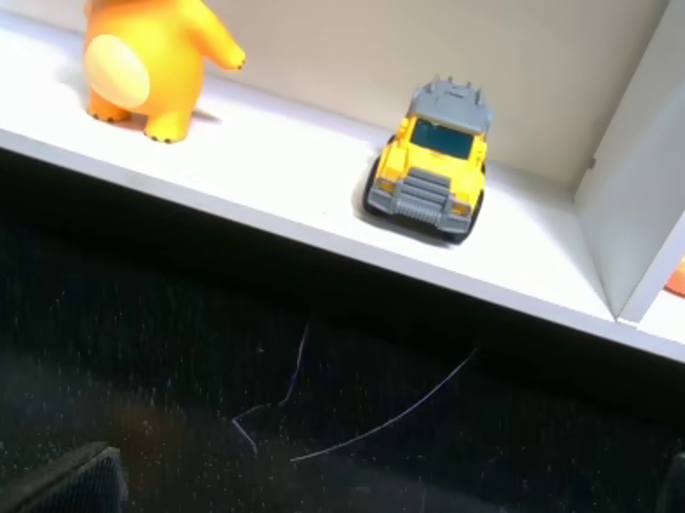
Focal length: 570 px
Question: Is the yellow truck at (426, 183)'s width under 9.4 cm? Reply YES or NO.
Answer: YES.

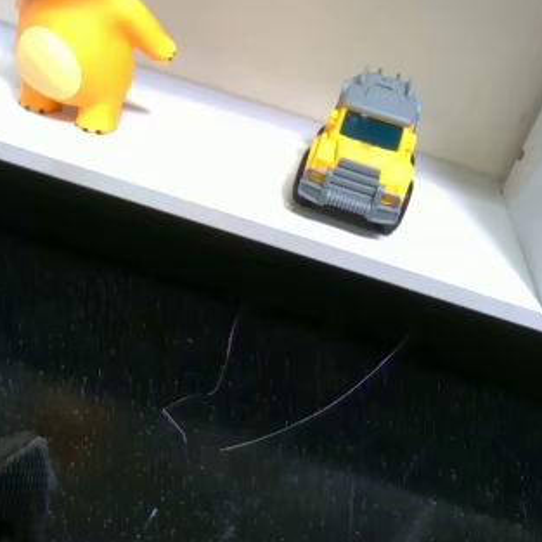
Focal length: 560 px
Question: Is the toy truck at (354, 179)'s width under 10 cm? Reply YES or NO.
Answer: YES.

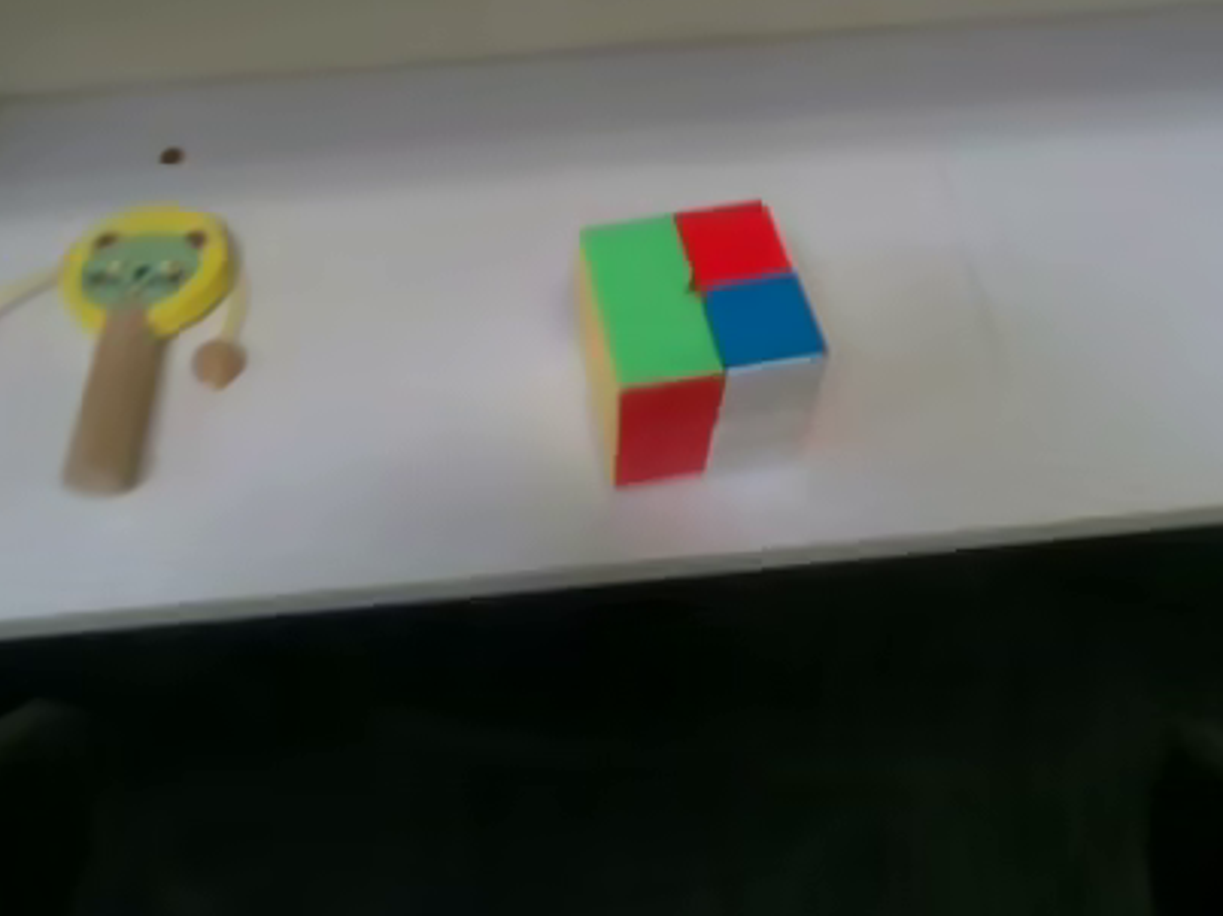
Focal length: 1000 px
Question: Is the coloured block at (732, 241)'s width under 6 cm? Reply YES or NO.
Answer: YES.

